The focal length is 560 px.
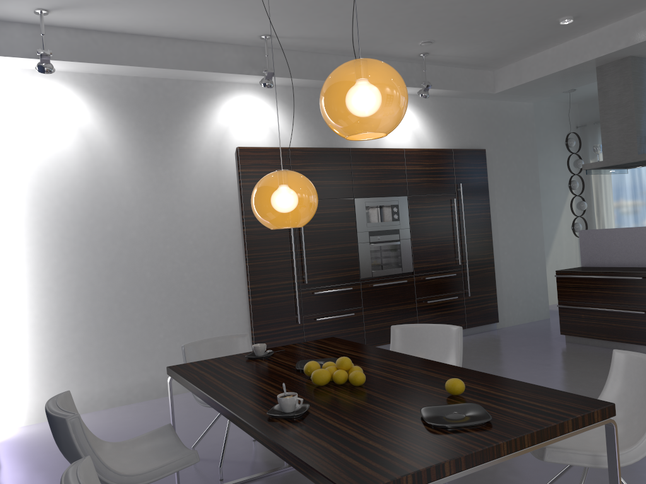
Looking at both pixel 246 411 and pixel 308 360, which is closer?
pixel 246 411

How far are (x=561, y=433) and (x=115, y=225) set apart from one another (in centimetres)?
457

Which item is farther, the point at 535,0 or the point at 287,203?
the point at 535,0

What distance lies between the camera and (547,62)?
265 inches

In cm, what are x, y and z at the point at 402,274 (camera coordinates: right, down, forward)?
(100, 41, 698)

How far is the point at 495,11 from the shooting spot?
537 cm

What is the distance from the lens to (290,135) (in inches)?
249

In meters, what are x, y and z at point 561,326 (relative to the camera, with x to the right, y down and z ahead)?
(2.82, 0.99, 6.60)

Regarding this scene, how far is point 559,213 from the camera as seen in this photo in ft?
32.0

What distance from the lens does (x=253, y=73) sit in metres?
5.81

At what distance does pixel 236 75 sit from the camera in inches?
227

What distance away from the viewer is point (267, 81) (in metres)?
5.56

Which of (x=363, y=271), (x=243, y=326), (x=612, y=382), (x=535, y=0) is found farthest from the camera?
(x=363, y=271)

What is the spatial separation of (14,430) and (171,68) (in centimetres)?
358

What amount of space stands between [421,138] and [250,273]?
116 inches

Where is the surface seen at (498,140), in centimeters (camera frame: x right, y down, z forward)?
(247, -143, 790)

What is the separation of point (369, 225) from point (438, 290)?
1328 millimetres

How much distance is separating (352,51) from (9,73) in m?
3.42

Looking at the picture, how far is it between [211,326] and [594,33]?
207 inches

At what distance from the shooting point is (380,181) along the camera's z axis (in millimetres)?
6830

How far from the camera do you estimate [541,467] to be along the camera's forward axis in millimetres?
3308

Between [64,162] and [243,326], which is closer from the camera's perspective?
[64,162]

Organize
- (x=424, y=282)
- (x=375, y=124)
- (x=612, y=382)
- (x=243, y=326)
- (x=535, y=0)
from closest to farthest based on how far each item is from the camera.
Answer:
(x=375, y=124)
(x=612, y=382)
(x=535, y=0)
(x=243, y=326)
(x=424, y=282)
